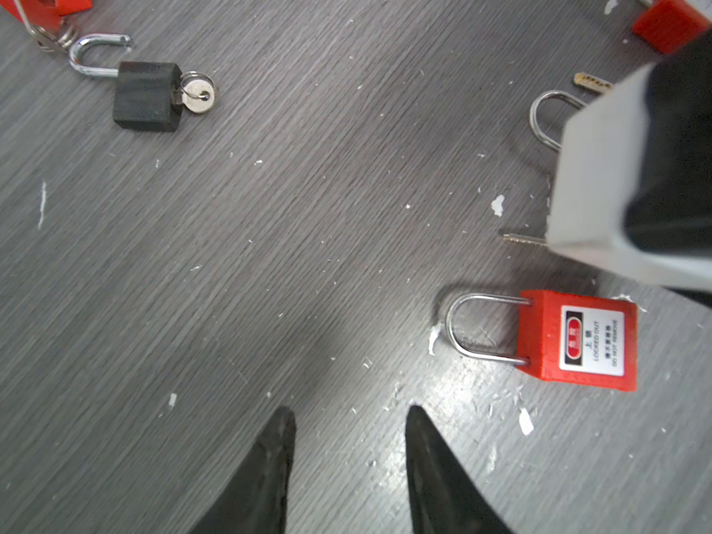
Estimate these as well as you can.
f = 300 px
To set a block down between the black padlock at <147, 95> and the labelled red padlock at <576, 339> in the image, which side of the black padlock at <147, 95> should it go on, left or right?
right
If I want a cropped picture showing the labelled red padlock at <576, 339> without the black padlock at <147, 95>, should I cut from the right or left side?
left
